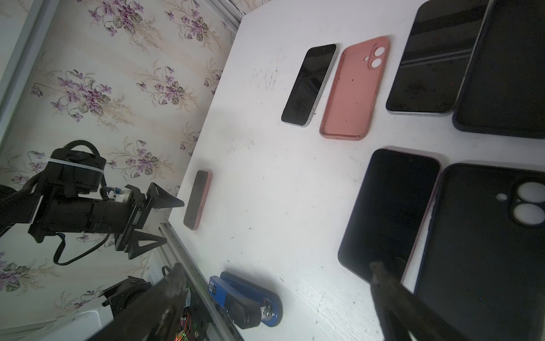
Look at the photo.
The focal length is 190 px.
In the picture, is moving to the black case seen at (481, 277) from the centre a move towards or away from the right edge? towards
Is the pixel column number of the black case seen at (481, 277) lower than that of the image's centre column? no
